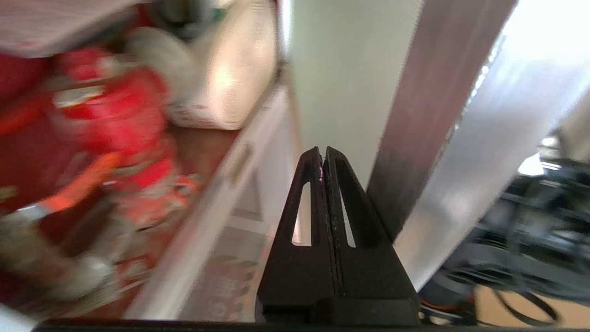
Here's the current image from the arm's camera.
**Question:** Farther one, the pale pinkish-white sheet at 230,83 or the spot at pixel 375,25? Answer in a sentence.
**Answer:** The spot at pixel 375,25, it's more distant.

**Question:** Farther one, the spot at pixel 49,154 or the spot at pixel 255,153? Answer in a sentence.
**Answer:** The spot at pixel 255,153, it's more distant.

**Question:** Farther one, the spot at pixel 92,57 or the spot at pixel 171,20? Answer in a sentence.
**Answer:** The spot at pixel 171,20, it's more distant.

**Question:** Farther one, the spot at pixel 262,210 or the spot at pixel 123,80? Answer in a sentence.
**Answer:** The spot at pixel 262,210, it's more distant.

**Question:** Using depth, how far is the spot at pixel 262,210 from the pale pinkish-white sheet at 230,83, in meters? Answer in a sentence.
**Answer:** They're about 0.323 m apart.

